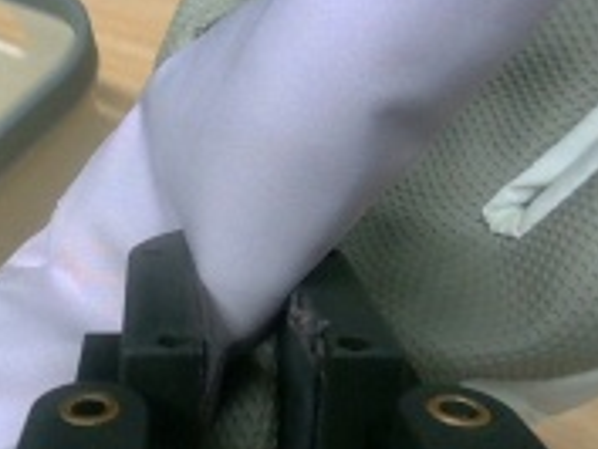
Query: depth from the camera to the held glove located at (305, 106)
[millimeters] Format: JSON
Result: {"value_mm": 82}
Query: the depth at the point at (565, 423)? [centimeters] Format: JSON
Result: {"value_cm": 24}
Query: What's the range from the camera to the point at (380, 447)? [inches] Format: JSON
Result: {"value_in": 3}
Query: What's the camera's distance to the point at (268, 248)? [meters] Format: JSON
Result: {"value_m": 0.08}
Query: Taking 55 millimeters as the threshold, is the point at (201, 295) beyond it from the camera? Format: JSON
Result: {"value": true}
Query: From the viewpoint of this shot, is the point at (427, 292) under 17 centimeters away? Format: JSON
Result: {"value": true}
